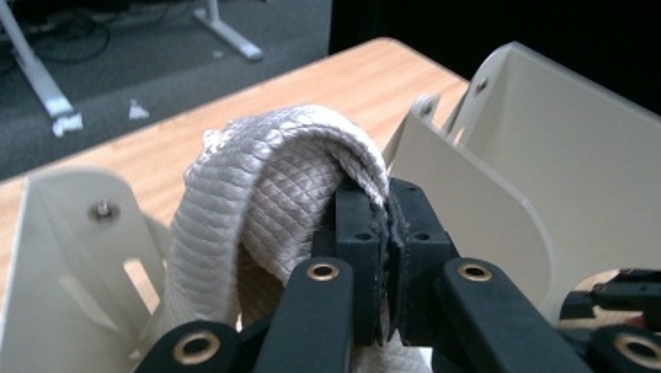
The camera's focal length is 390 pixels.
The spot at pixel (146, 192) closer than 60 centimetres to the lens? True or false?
true
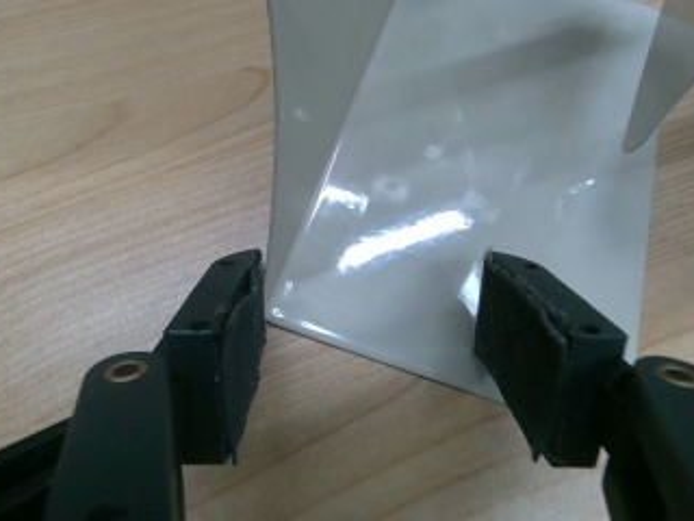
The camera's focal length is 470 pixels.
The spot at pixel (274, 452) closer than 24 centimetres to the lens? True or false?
true
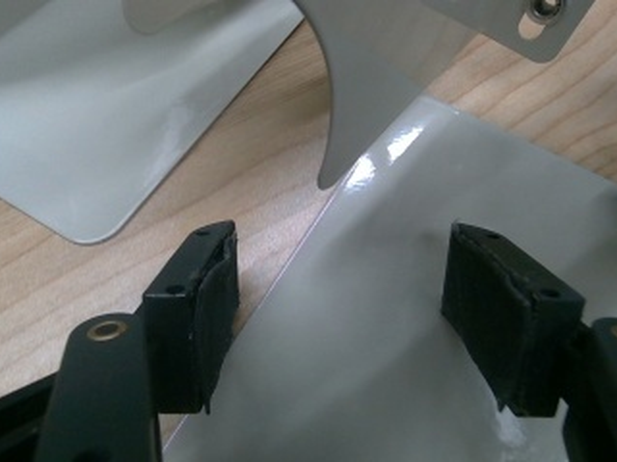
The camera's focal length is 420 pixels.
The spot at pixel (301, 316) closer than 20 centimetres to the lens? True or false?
true
